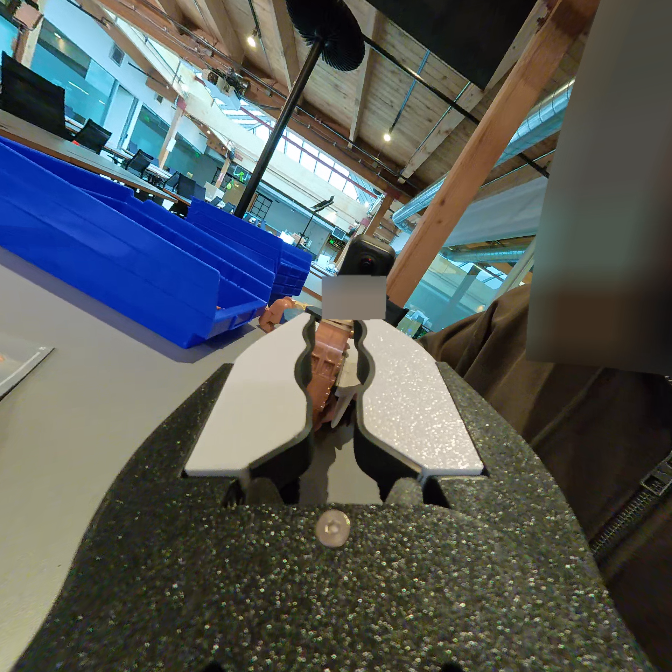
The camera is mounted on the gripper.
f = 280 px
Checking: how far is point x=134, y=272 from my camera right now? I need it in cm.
29.9
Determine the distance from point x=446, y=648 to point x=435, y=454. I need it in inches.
1.3
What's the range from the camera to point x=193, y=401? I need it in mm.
80
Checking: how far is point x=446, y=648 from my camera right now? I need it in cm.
3.8
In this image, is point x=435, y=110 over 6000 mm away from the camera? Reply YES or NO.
NO
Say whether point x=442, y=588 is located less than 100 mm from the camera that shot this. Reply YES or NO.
YES
